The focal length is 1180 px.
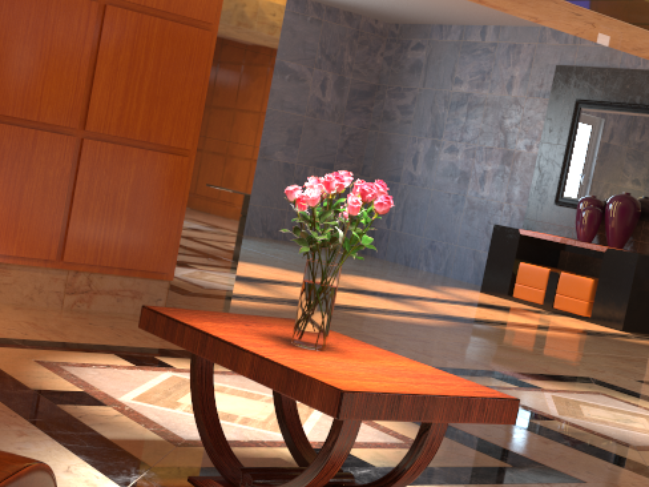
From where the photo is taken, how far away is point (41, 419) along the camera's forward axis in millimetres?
4405

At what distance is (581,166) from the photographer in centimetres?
1464

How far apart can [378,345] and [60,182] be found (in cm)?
254

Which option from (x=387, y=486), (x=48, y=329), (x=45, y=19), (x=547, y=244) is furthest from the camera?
(x=547, y=244)

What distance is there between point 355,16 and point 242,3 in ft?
33.1

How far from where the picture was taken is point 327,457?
350 cm

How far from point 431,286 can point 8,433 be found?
10.3m

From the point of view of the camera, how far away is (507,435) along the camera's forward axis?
231 inches

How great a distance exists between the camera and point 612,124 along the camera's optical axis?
1436cm

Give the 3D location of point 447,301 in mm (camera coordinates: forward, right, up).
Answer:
(12612, 1308, -619)

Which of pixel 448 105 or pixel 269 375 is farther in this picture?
pixel 448 105

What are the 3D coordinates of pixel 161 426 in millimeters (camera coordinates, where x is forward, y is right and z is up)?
(4668, -652, -731)

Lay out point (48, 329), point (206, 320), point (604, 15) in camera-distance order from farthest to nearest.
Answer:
point (604, 15), point (48, 329), point (206, 320)

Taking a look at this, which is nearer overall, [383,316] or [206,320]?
[206,320]

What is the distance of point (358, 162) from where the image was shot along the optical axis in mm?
17968

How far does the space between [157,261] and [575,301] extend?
7.22 m

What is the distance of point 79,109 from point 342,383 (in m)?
4.10

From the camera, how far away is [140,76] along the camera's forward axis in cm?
718

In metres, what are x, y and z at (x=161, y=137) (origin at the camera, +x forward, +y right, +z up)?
(7.34, -1.02, 0.66)

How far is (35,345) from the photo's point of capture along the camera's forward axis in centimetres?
582

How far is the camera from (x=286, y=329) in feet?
13.9

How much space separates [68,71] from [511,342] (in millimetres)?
4678

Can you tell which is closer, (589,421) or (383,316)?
(589,421)
